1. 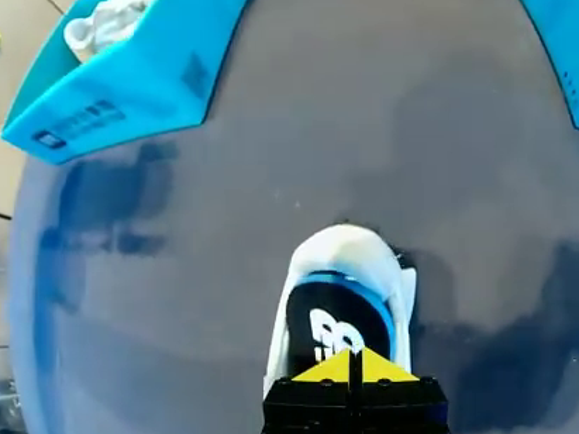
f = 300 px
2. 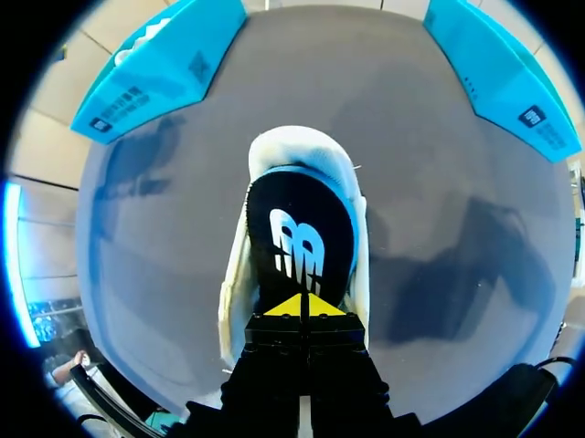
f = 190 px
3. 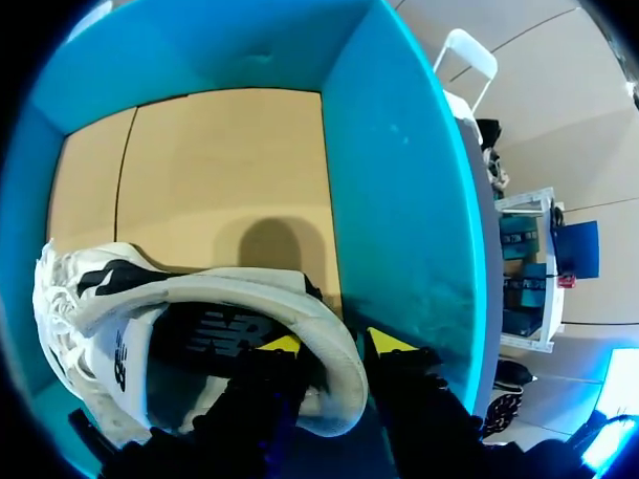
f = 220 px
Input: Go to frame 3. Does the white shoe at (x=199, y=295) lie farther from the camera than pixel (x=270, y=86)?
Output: No.
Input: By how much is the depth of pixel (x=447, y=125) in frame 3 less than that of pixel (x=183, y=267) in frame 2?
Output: 12.4 centimetres.
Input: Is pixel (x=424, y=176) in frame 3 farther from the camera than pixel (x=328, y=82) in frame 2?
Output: No.
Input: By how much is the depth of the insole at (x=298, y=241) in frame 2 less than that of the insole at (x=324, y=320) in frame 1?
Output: 4.5 centimetres.
